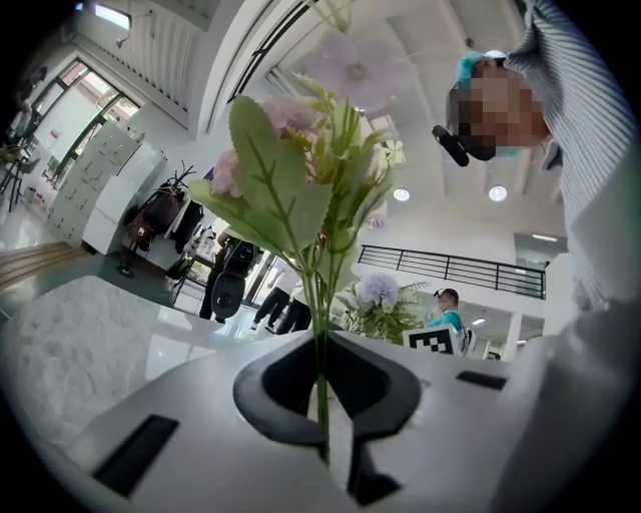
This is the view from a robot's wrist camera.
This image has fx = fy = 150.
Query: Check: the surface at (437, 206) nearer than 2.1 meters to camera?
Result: no
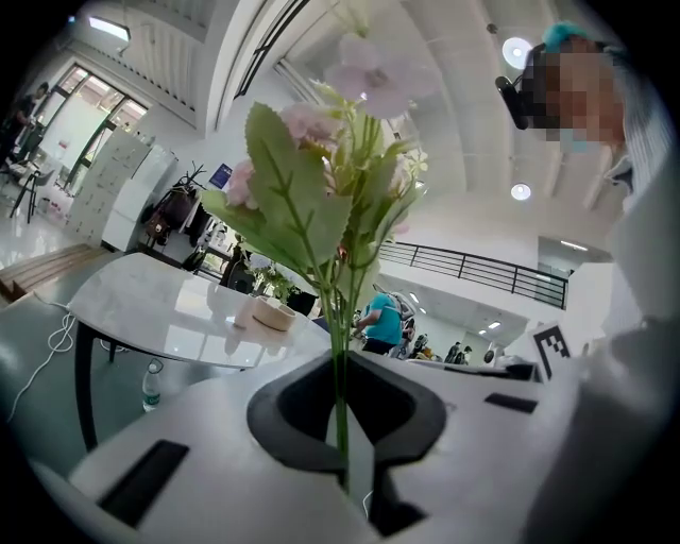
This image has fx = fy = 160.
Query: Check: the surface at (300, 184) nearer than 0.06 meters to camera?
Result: no
